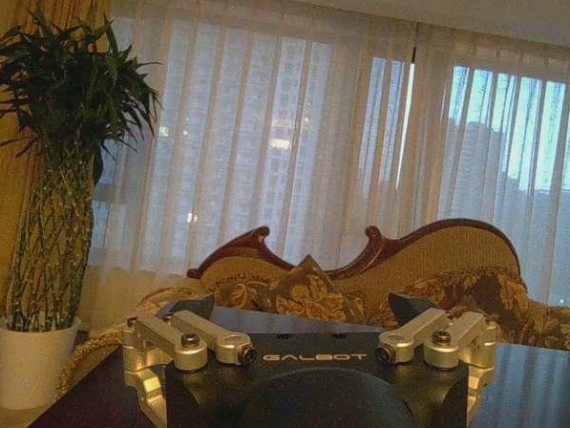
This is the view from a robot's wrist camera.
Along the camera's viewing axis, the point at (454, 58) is two hundred sixty centimetres out.
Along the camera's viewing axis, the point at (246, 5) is two hundred forty-nine centimetres out.
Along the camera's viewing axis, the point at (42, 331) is one hundred sixty-six centimetres out.
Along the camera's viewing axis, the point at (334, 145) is two hundred fifty-four centimetres out.
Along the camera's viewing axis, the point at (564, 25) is two hundred fourteen centimetres out.
